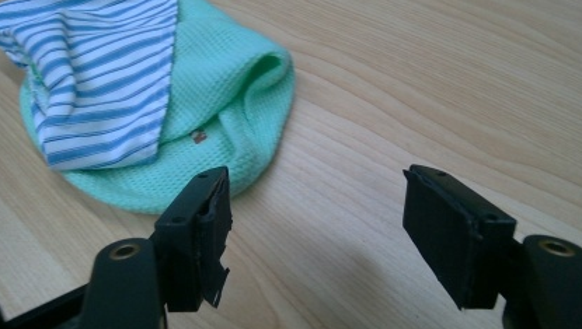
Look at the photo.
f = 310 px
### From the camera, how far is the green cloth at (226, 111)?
Depth: 14.9 cm.

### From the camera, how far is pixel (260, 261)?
Depth: 12.5 cm.

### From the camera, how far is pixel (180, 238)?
Depth: 6.5 cm.

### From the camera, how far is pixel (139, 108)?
Depth: 14.8 cm.

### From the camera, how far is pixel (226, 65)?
Depth: 14.6 cm.

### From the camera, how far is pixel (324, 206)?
Depth: 13.6 cm.

